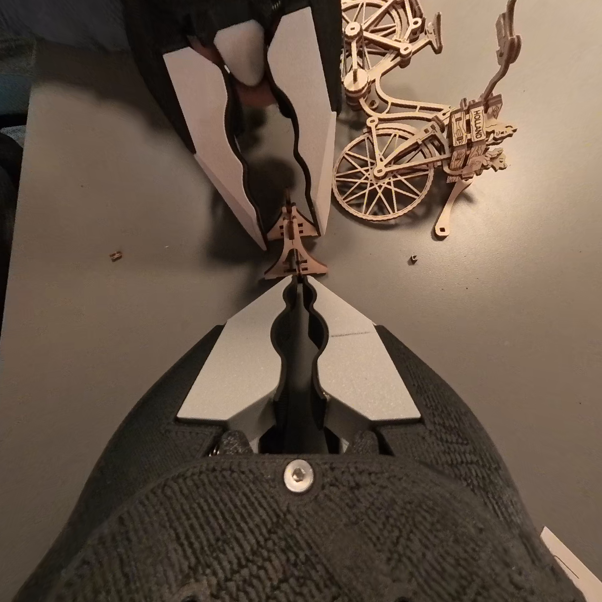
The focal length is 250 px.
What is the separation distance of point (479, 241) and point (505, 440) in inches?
4.58

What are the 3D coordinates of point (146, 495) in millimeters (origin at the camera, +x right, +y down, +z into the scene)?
(-29, 37, 47)

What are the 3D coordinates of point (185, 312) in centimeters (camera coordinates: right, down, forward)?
(-7.2, 0.7, 15.7)

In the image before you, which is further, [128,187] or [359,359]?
[128,187]

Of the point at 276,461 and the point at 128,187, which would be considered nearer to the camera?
the point at 276,461

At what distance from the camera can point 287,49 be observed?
0.389ft

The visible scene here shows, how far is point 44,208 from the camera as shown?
0.19 meters

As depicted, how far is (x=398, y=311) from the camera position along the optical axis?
153 mm

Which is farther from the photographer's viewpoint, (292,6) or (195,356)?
(292,6)

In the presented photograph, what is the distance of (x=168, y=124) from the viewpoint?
211mm

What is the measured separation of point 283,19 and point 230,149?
5.9cm

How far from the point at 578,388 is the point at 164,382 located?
0.654 feet

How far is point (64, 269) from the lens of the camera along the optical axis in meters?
0.17

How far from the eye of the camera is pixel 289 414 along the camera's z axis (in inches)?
5.37

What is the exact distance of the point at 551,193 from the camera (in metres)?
0.17

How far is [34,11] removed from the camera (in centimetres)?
22.6

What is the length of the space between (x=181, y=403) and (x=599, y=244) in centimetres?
25.0

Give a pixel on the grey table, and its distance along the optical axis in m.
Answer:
(456,325), 0.148 m
